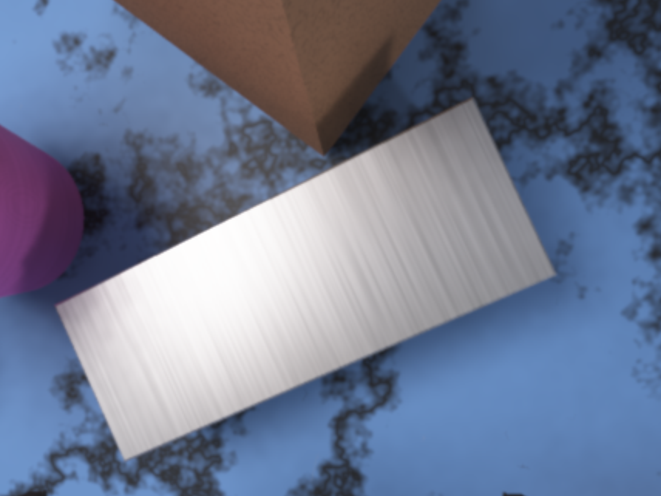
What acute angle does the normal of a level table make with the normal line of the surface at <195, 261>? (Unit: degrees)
About 0°.
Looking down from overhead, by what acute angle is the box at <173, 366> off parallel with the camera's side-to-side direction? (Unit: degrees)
About 25°.
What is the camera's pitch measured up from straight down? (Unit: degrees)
About 4°.
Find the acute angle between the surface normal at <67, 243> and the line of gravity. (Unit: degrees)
About 84°.
